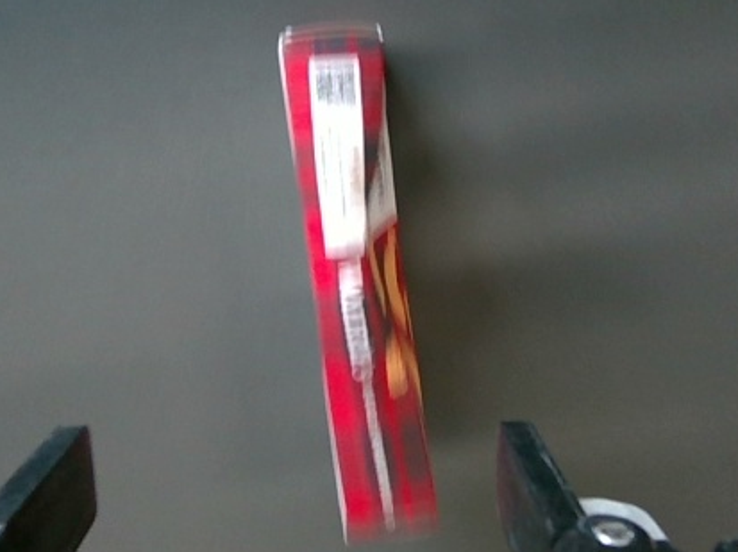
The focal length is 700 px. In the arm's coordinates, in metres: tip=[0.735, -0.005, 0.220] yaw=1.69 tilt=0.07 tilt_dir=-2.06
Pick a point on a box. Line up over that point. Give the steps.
Box: at (361, 286)
Going straight down, the gripper lands at: (326, 296)
Gap right in the image ≈ 0.014 m
Gap up in the image ≈ 0.003 m
Image right, in the arm's axes = (cos(yaw), sin(yaw)) = (cos(1.69), sin(1.69)) = (-0.119, 0.993)
Image up, in the arm's axes = (-sin(yaw), cos(yaw)) = (-0.993, -0.119)
Move = gap right × image right + gap up × image up = 0.014 × (-0.119, 0.993) + 0.003 × (-0.993, -0.119) = (-0.005, 0.014) m
Target = tip + move = (0.735, -0.005) + (-0.005, 0.014) = (0.730, 0.009) m
Length of the move = √((-0.005)² + 0.014²) = 0.015 m
Lined up before moving (within 0.02 m)? 0.015 < 0.02, so yes
